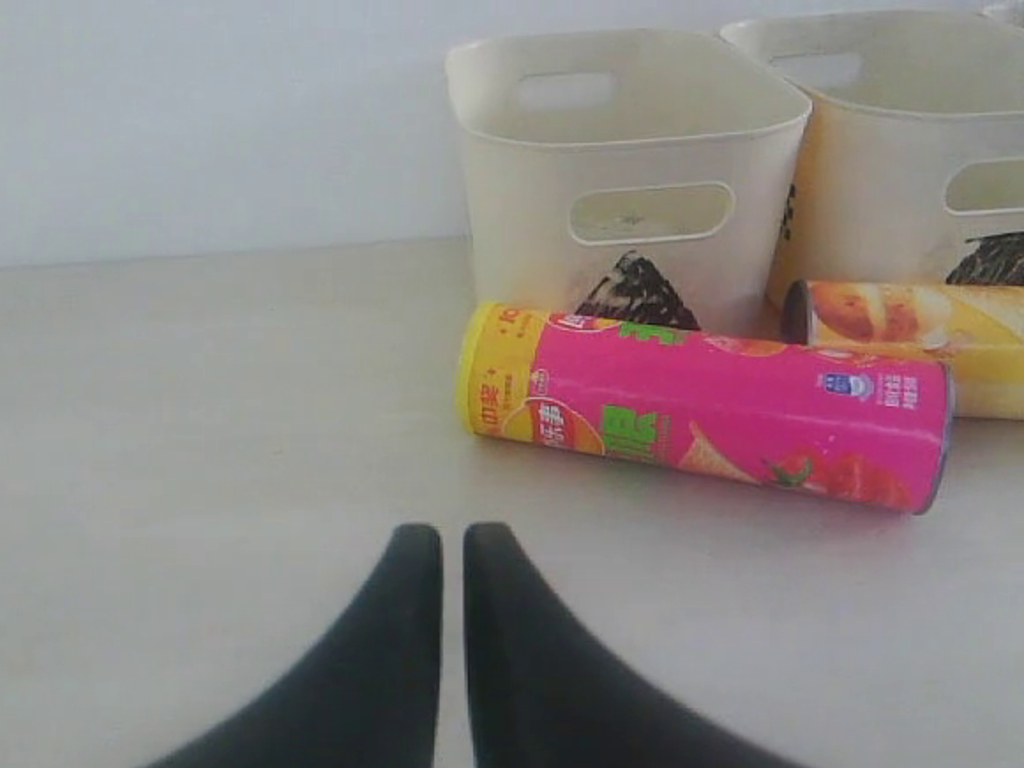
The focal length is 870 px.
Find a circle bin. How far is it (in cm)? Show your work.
Position in the image: (629, 154)
Edges: (462, 153), (783, 191)
Apparent span = √((783 − 462)² + (191 − 153)²) = 323 px
Real span ≈ 16.3 cm
Depth = focal length × real span ÷ apparent span = 870 × 16.3 ÷ 323 = 43.9 cm
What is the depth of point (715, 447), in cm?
38.6
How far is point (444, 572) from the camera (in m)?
0.104
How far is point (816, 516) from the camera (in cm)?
39.7
